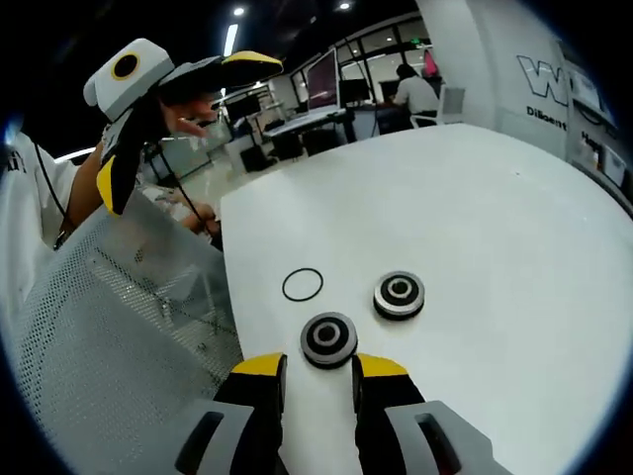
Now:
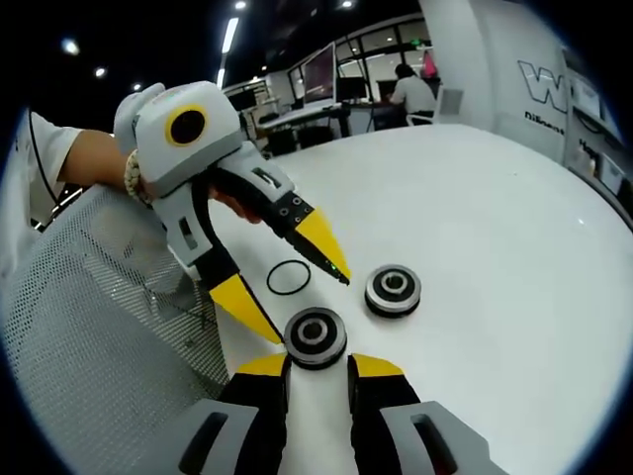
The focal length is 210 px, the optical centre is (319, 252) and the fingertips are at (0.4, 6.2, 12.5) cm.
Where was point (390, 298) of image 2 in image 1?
[396, 302]
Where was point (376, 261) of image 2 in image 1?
[383, 268]
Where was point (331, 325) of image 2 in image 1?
[344, 328]
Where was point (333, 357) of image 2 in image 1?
[345, 357]
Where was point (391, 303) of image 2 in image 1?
[397, 307]
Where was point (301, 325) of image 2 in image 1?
[316, 328]
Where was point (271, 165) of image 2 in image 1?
[279, 174]
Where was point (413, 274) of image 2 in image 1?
[418, 280]
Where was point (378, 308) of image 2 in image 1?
[385, 311]
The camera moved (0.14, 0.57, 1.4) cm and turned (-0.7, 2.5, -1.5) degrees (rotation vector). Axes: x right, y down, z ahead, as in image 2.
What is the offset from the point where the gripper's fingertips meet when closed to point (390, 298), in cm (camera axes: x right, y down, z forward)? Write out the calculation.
In image 1: (396, 302)
Lens distortion: small
Without the rotation = (396, 302) rotated by (0.7, -2.5, 1.5) degrees = (384, 300)
Shift in x = 384 - 390 = -6 px, too small to triangulate
Estimated depth ~ 13.7 cm
Right of the camera ~ 4.9 cm
Down from the camera ~ 3.2 cm
From the fingertips = (right, down, depth) - fingertips = (4.9, 3.2, 13.7) - (0.4, 6.2, 12.5) = (4.5, -3.0, 1.2) cm
If I closed now, would that point be between the fingertips? no
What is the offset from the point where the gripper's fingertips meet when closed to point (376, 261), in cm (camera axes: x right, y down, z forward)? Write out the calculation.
In image 1: (383, 268)
Lens distortion: small
Without the rotation = (383, 268) rotated by (0.7, -2.5, 1.5) degrees = (373, 267)
Shift in y = 267 - 261 = 6 px, too small to triangulate
Estimated depth ~ 19.0 cm
Right of the camera ~ 5.3 cm
Down from the camera ~ 0.9 cm
From the fingertips = (right, down, depth) - fingertips = (5.3, 0.9, 19.0) - (0.4, 6.2, 12.5) = (4.9, -5.3, 6.5) cm
If I closed now, would that point be between the fingertips? no
